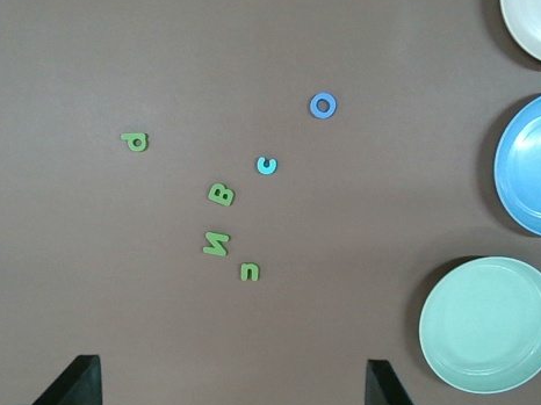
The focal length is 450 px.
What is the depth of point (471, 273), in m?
0.621
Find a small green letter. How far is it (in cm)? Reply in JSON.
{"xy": [218, 194], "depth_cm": 61.2}
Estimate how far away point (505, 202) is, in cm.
60.0
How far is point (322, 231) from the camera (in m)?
0.622
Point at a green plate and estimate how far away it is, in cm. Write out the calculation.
Location: (489, 323)
Edge pixels: (443, 278), (537, 372)
Apparent size = √((537 - 443)² + (372 - 278)²) = 133 px
True size ≈ 19.4 cm
Depth = focal length × true size / apparent size = 450 × 19.4 / 133 = 65.6 cm
